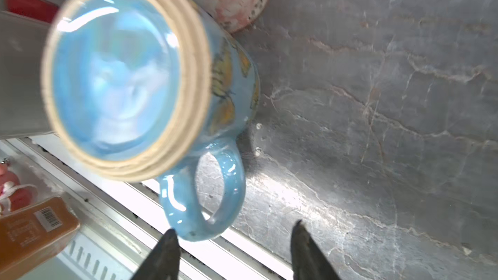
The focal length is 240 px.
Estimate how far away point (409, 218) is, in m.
0.168
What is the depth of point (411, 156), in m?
0.166
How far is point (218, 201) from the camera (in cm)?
20.6
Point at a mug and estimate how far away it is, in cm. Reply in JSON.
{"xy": [151, 81], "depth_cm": 9.3}
